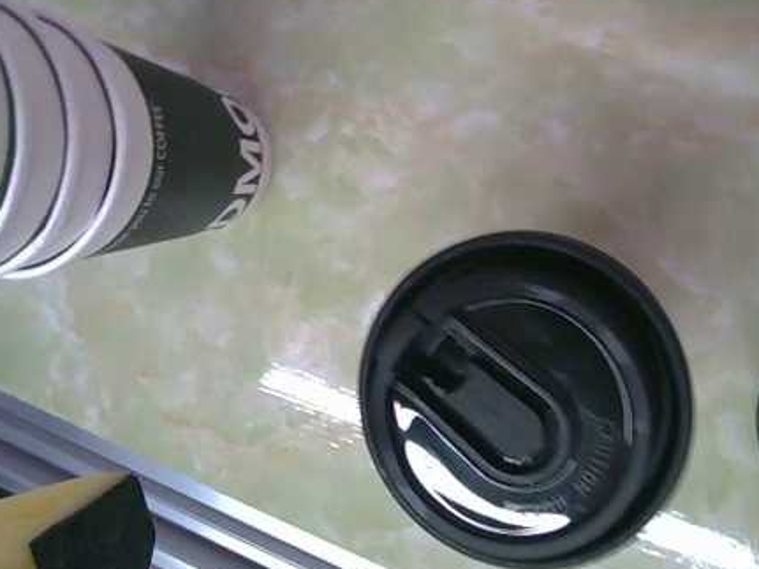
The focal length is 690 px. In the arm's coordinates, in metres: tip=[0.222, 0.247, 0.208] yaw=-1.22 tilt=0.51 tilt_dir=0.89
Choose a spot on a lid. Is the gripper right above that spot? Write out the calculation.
Lid: pixel (525, 423)
Where the gripper would land: (569, 381)
Error right in the image ≈ -0.010 m
Error up in the image ≈ -0.010 m
Image right, in the arm's axes = (cos(yaw), sin(yaw)) = (cos(-1.22), sin(-1.22)) = (0.344, -0.939)
Image up, in the arm's axes = (-sin(yaw), cos(yaw)) = (0.939, 0.344)
Move = error right · image right + error up · image up = -0.010 · (0.344, -0.939) + (-0.010) · (0.939, 0.344) = (-0.013, 0.006) m
Target = tip + move = (0.222, 0.247) + (-0.013, 0.006) = (0.209, 0.253) m
Length of the move = √((-0.013)² + 0.006²) = 0.014 m
Lined up (within 0.02 m)? 0.014 < 0.02, so yes
